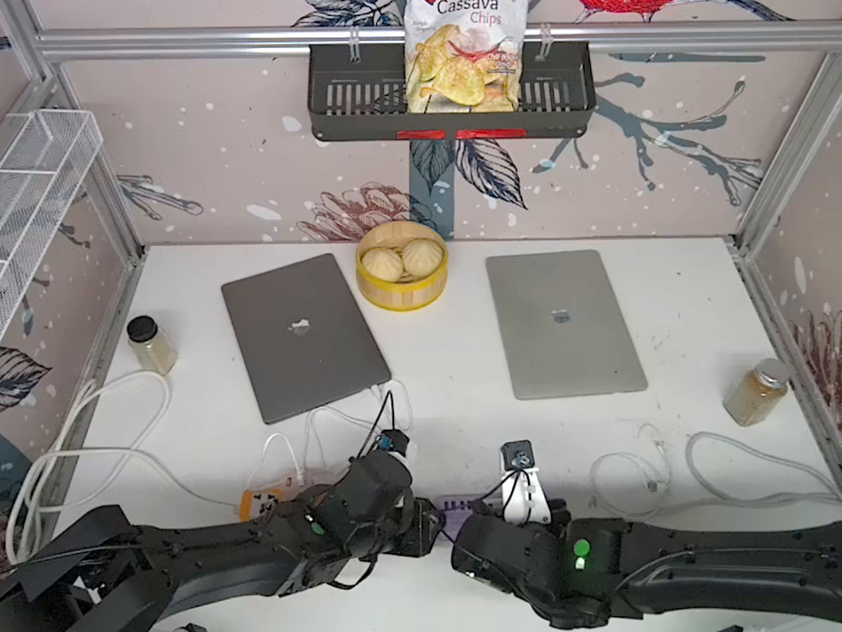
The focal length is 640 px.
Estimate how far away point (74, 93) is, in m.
1.02
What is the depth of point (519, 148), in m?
1.15
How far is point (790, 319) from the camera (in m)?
1.15
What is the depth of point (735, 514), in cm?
90.7
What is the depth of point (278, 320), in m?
1.11
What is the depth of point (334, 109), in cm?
94.6
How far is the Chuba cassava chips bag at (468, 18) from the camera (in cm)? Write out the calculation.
Actual size ≈ 16.4 cm
Endpoints: (407, 18), (528, 18)
Size in the image = 528 − 407 = 121 px
Depth = focal length × actual size ÷ size in the image = 640 × 16.4 ÷ 121 = 86.7 cm
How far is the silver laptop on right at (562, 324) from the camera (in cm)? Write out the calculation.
Actual size ≈ 21.6 cm
Endpoints: (502, 336), (621, 311)
Size in the image = √((621 − 502)² + (336 − 311)²) = 122 px
Depth = focal length × actual size ÷ size in the image = 640 × 21.6 ÷ 122 = 113.3 cm
